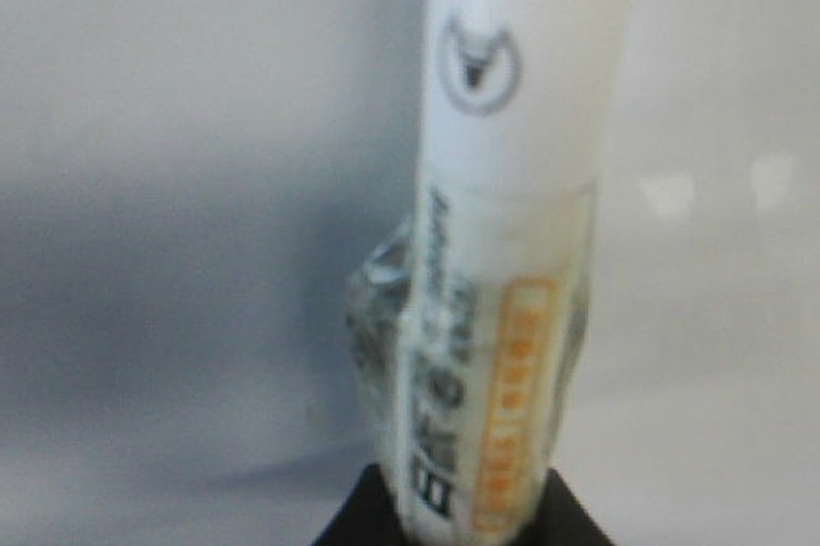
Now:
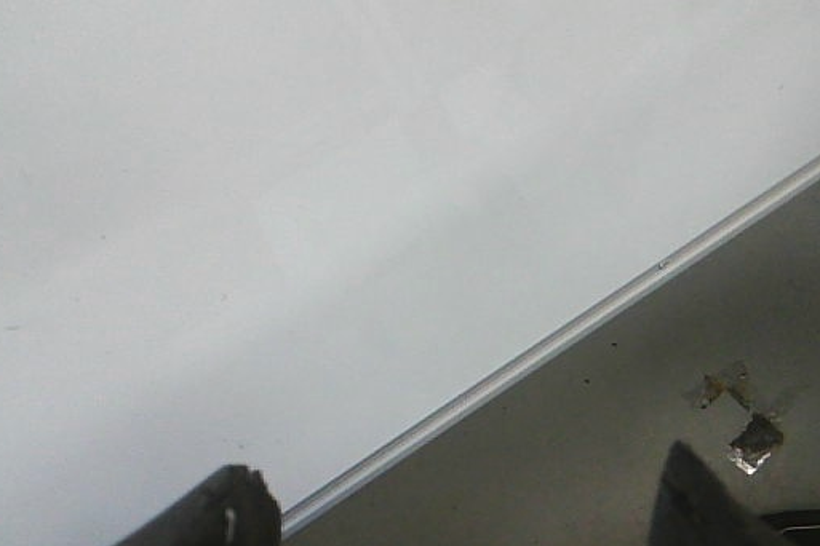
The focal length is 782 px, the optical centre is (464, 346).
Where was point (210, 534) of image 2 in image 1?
on the gripper
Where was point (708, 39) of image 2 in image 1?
out of view
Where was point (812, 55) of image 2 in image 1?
out of view
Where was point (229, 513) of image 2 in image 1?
on the gripper
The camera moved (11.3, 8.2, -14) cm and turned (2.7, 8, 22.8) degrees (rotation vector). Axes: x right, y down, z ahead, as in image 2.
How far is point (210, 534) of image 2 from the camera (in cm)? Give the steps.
Match in image 1: it moves with the camera, so can't triangulate
Depth by eye ≈ 9.2 cm
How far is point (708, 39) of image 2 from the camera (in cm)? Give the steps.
Match in image 1: out of view, so can't triangulate
Depth by eye ≈ 37.4 cm
